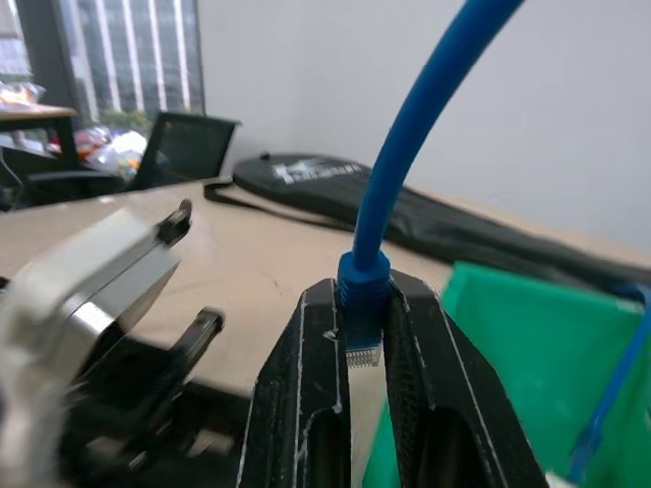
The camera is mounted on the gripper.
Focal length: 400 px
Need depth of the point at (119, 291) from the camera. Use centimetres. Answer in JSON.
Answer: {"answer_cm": 11.3}
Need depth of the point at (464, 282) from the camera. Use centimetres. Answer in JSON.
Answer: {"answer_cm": 21.7}
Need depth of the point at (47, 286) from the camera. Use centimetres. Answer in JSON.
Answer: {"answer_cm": 10.0}
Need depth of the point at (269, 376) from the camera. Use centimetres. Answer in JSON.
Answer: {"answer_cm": 6.5}
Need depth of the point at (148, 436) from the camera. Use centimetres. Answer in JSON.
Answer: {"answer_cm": 14.1}
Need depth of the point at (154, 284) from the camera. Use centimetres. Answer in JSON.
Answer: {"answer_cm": 12.5}
